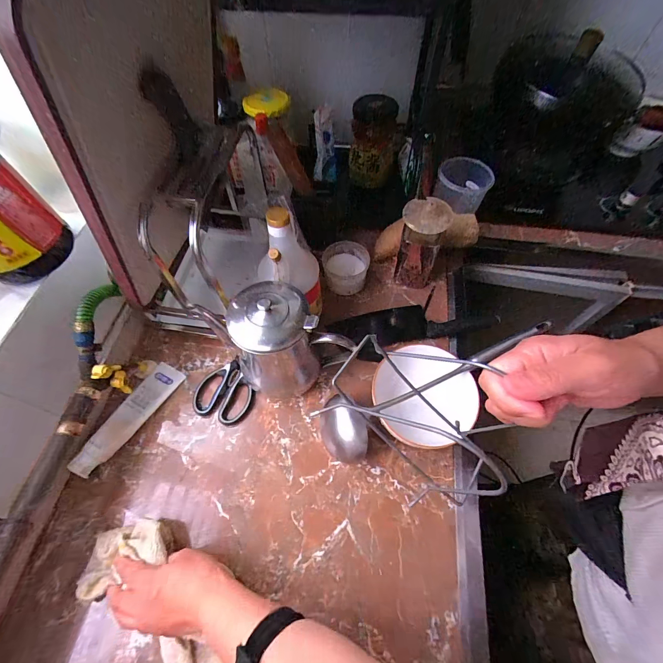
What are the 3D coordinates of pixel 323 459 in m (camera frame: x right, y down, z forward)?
(-0.011, 0.179, 0.452)

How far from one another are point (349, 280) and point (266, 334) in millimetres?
230

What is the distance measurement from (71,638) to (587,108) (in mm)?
1215

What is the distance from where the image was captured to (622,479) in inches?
10.88

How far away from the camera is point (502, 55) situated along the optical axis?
24.76 inches

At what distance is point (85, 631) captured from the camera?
36.3 cm

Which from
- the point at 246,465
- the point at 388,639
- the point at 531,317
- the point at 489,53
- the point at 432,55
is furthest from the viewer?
the point at 531,317

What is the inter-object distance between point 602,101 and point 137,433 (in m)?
1.08

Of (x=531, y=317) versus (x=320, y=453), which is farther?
(x=531, y=317)

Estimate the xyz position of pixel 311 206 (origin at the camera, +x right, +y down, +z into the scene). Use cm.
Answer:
(-3.8, -23.0, 60.4)

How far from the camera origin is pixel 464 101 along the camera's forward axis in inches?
26.94

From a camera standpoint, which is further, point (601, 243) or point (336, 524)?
point (601, 243)

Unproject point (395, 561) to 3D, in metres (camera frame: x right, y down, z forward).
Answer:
(0.077, 0.279, 0.393)

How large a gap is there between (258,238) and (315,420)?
1.106 feet

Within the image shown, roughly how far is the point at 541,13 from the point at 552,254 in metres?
0.43

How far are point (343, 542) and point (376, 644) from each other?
10.1 centimetres

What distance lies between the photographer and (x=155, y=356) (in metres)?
0.53

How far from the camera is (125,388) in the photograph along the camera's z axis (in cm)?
44.1

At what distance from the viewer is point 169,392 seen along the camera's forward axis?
1.649 feet

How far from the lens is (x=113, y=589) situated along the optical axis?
35.3cm

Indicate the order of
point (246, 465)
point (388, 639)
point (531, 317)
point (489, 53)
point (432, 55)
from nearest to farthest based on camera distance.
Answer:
1. point (388, 639)
2. point (246, 465)
3. point (432, 55)
4. point (489, 53)
5. point (531, 317)

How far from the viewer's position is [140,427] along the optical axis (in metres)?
0.47
